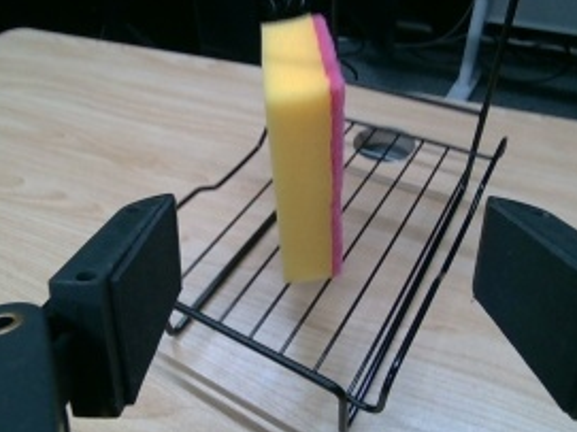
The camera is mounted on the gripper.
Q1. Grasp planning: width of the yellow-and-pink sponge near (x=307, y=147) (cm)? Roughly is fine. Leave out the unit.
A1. 3

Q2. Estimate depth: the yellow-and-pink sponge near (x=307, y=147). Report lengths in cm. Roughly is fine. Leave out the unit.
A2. 18

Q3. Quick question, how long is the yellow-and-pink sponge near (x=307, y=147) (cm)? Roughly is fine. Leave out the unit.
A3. 13

